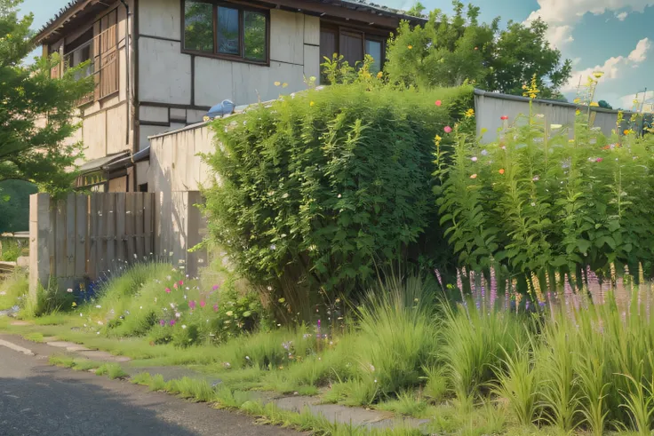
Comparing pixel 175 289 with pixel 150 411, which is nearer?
pixel 150 411

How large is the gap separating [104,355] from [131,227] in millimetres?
5422

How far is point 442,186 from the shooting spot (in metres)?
7.29

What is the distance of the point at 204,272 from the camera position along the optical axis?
8.73 metres

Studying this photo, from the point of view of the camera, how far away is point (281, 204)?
7.19m

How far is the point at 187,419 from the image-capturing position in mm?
5129

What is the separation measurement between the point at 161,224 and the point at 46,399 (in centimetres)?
733

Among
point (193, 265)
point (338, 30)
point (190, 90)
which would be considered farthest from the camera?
point (338, 30)

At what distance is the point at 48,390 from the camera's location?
20.1 feet

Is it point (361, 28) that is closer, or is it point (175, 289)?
point (175, 289)

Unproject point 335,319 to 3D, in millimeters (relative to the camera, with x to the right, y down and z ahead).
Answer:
(92, 1100, 7156)

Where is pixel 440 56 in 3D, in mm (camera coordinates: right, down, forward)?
(3472, -4956, 20188)

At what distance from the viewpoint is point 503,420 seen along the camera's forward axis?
446cm

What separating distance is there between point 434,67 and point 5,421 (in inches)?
668

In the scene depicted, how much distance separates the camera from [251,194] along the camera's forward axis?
24.4 feet

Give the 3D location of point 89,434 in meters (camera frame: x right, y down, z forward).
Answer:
(-1.74, 1.58, 4.81)

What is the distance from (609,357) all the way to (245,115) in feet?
15.8

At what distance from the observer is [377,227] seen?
6.97m

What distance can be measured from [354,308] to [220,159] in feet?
7.73

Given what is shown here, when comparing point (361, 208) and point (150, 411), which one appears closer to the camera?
point (150, 411)

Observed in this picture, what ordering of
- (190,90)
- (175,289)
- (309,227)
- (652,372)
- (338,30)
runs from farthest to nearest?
1. (338,30)
2. (190,90)
3. (175,289)
4. (309,227)
5. (652,372)

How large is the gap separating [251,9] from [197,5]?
57.2 inches

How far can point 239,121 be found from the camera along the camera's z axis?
7.75 meters
